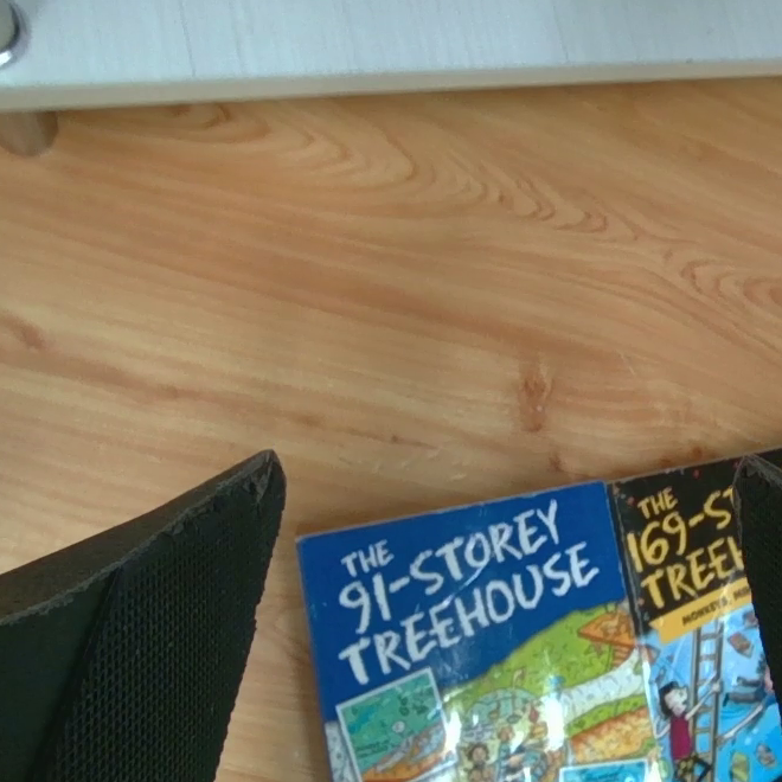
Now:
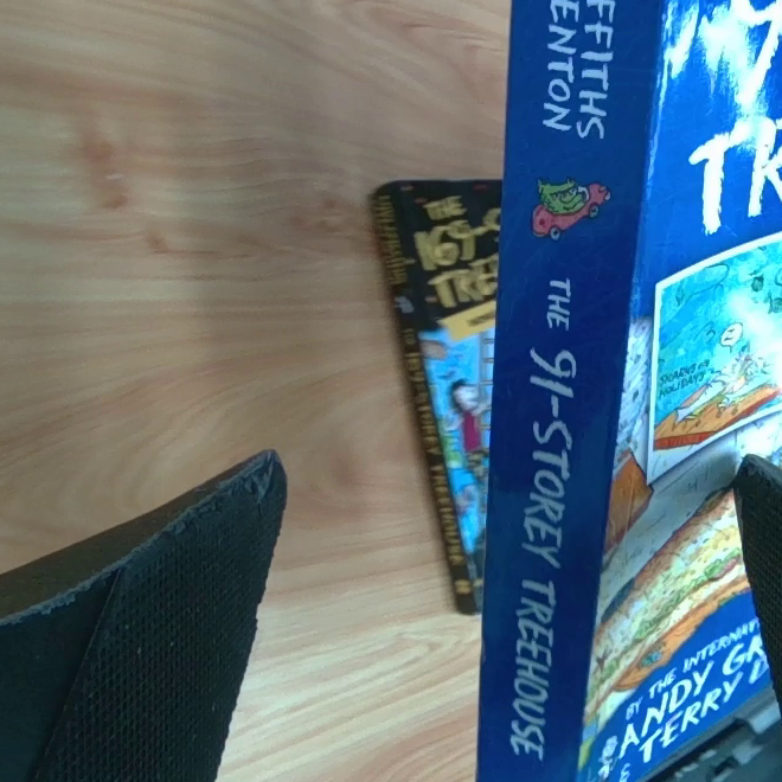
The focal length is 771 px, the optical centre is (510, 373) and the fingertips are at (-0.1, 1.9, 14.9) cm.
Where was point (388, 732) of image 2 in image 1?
out of view
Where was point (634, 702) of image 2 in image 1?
out of view
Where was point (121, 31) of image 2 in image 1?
[572, 300]
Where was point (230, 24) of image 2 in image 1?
[653, 298]
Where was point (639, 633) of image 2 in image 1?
out of view
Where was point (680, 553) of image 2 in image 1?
out of view
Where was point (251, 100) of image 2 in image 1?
[654, 359]
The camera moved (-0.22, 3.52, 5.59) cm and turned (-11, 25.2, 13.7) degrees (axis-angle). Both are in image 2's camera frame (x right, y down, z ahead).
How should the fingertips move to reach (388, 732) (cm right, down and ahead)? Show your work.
In image 1: out of view, so can't triangulate
Estimated depth: about 32.2 cm
Right of the camera = (x - centre x) * depth / focal length = (388 - 510) * 32.2 / 771 = -5.1 cm
Down from the camera = (y - centre y) * depth / focal length = (732 - 373) * 32.2 / 771 = 15.0 cm
Offset = (right, down, depth) - fingertips = (-5.1, 15.0, 32.2) - (-0.1, 1.9, 14.9) = (-5.0, 13.1, 17.3) cm
Would closing now pinch that exact spot? no
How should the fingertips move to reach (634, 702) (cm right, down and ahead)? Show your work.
In image 1: out of view, so can't triangulate
Estimated depth: about 14.2 cm
Right of the camera = (x - centre x) * depth / focal length = (634 - 510) * 14.2 / 771 = 2.3 cm
Down from the camera = (y - centre y) * depth / focal length = (702 - 373) * 14.2 / 771 = 6.1 cm
Offset = (right, down, depth) - fingertips = (2.3, 6.1, 14.2) - (-0.1, 1.9, 14.9) = (2.4, 4.2, -0.7) cm
Would closing now pinch that exact spot? no
